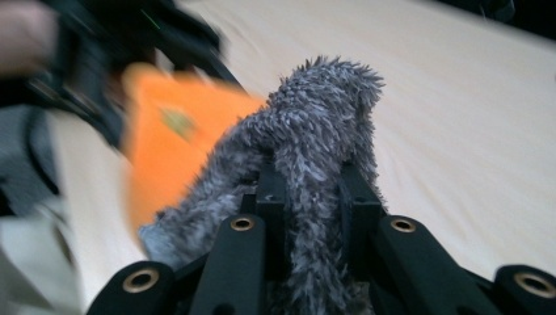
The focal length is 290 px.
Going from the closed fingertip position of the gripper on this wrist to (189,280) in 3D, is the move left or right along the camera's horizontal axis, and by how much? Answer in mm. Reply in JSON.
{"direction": "left", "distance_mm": 29}

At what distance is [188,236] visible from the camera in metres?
0.086

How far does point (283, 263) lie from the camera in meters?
0.075

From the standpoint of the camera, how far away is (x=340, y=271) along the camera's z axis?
0.076 m

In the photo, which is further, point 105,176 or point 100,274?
point 105,176

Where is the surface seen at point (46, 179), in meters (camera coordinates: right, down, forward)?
(-0.896, 0.085, 1.096)

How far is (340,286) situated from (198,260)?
0.037 metres

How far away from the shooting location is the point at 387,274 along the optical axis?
2.47 inches

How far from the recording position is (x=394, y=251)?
0.060 meters

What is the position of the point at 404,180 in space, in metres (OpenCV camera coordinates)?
(0.106, 0.019, 0.238)

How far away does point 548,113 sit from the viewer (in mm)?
293

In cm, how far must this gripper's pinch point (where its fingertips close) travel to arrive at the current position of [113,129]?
11.6

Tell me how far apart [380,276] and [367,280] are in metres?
0.010

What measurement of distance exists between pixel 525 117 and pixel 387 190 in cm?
18.7

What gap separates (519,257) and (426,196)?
0.068 meters

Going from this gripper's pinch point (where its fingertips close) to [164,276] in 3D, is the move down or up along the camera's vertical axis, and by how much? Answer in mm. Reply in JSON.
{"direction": "down", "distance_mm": 18}

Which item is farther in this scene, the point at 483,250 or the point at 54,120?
the point at 54,120

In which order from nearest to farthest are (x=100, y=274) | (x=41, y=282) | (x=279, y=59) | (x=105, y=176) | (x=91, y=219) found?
(x=100, y=274) → (x=91, y=219) → (x=105, y=176) → (x=41, y=282) → (x=279, y=59)

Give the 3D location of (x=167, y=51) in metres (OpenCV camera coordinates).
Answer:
(-0.083, -0.079, 0.213)

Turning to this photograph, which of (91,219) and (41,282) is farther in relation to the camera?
(41,282)

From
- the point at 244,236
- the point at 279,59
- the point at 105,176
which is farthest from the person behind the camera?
the point at 279,59

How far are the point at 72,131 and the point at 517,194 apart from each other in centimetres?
40.8

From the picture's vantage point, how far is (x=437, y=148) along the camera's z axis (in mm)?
262

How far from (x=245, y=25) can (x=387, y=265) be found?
1.498 ft

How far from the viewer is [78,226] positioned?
215mm

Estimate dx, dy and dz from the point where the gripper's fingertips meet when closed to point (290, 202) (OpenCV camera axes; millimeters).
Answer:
(-5, 6, -31)

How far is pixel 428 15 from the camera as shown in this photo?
466 millimetres
